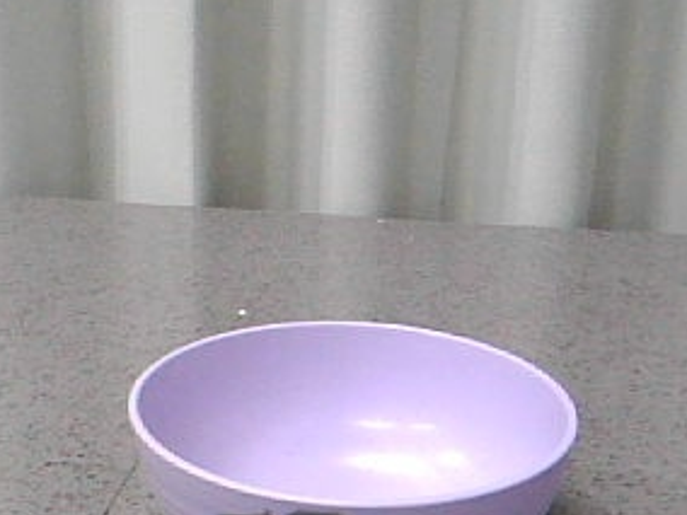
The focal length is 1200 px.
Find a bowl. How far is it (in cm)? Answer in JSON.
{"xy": [354, 450], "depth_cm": 41.3}
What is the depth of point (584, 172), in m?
0.776
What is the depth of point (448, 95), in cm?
78.7
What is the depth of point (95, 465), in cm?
44.4
